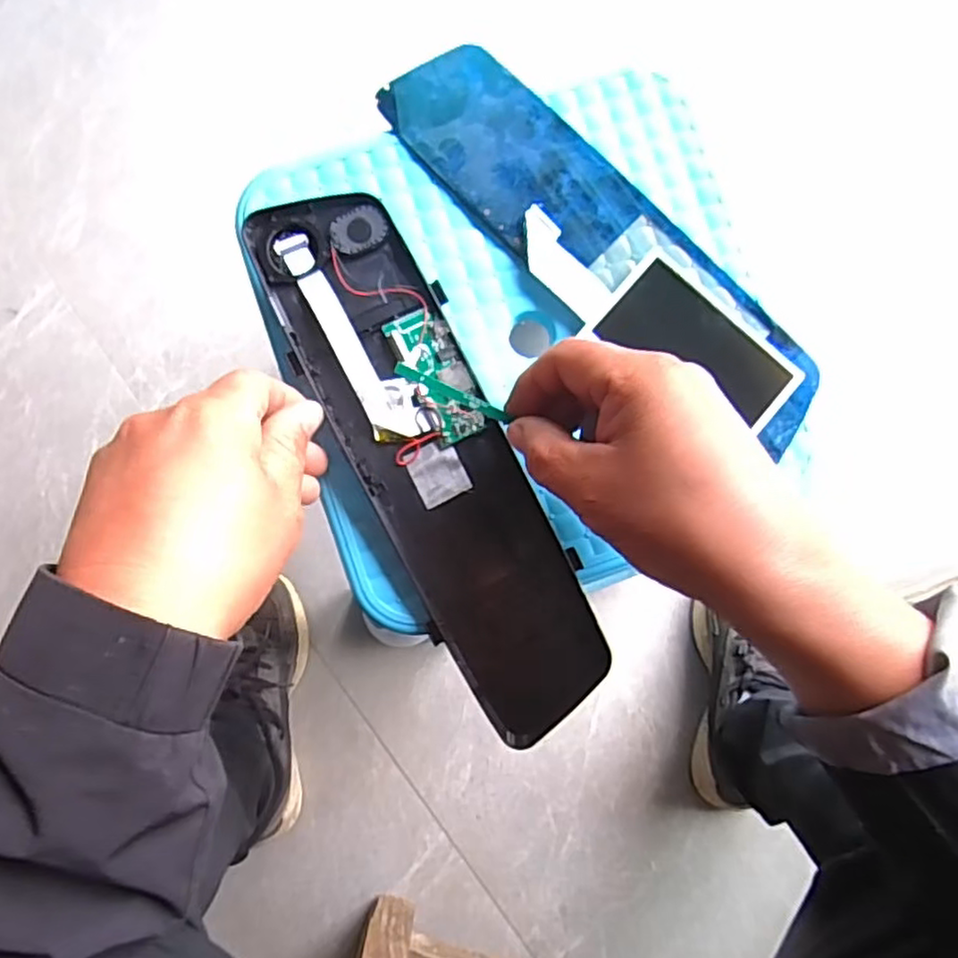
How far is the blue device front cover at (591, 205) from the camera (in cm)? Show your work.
Opposite edges: (409, 71), (800, 427)
Actual size: about 28.2 cm
Apparent size = sqrt((800 - 409)^2 + (427 - 71)^2) = 529 px
Focal length: about 670 px
Distance = focal length * actual size / apparent size = 670 * 28.2 / 529 = 35.7 cm
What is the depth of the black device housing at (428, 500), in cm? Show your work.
Opposite edges: (294, 204), (562, 720)
Actual size: about 29.2 cm
Apparent size = sqrt((562 - 294)^2 + (720 - 204)^2) = 581 px
Distance = focal length * actual size / apparent size = 670 * 29.2 / 581 = 33.7 cm
